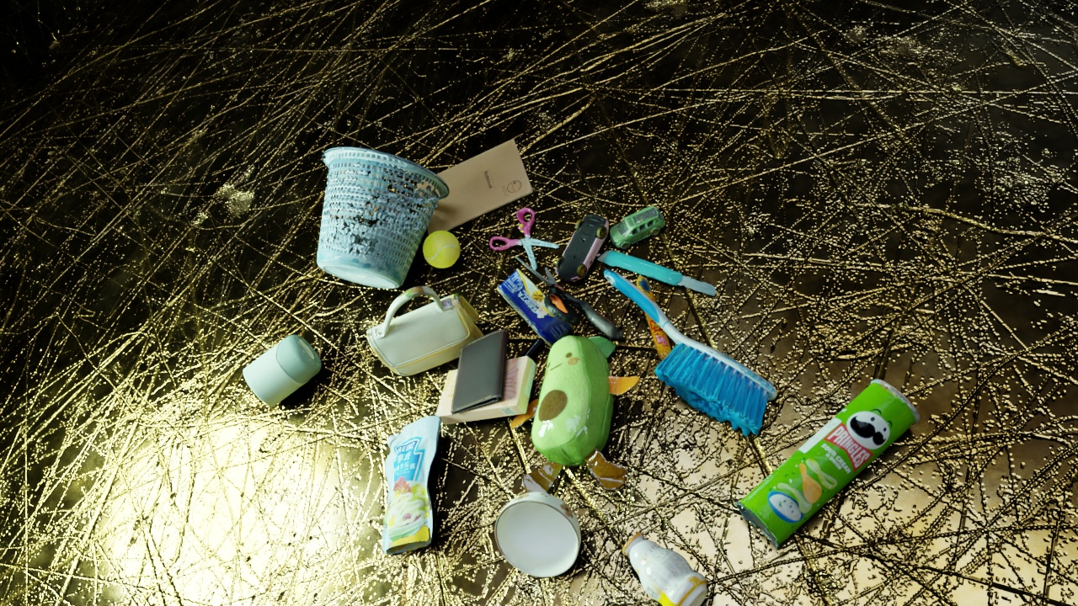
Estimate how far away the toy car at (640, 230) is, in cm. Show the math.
Opposite edges: (610, 239), (662, 215)
True size parallel to the image plane ≈ 9.2 cm
Size in the image = √((662 − 610)² + (239 − 215)²) = 57 px
Focal length ≈ 770 px
Distance = focal length × true size / size in the image = 770 × 9.2 / 57 = 124.3 cm
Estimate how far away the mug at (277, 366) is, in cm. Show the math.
Opposite edges: (252, 392), (312, 347)
True size parallel to the image plane ≈ 12.9 cm
Size in the image = √((312 − 252)² + (392 − 347)²) = 75 px
Distance = focal length × true size / size in the image = 770 × 12.9 / 75 = 132.4 cm
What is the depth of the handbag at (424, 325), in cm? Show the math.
Opposite edges: (385, 365), (461, 296)
True size parallel to the image plane ≈ 16.0 cm
Size in the image = √((461 − 385)² + (365 − 296)²) = 103 px
Distance = focal length × true size / size in the image = 770 × 16.0 / 103 = 119.6 cm
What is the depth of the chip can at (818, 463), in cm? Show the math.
Opposite edges: (755, 526), (901, 393)
True size parallel to the image plane ≈ 24.3 cm
Size in the image = √((901 − 755)² + (526 − 393)²) = 197 px
Distance = focal length × true size / size in the image = 770 × 24.3 / 197 = 95.0 cm
